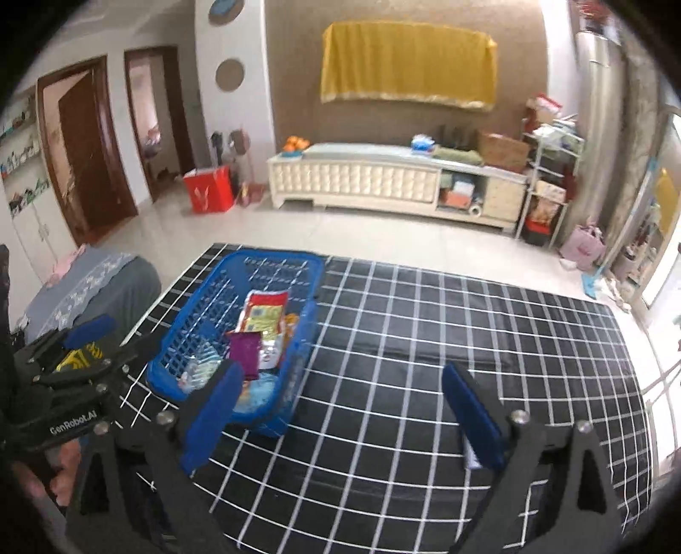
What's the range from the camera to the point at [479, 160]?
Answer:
1.29 m
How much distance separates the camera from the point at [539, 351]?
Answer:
0.37 m
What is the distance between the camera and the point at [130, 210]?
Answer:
2.15 m
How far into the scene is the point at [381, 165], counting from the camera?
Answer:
1.46 m
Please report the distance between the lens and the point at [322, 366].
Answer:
0.39 m
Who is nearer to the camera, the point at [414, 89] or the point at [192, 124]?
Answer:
the point at [414, 89]
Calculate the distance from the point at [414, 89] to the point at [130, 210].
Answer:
3.03 m
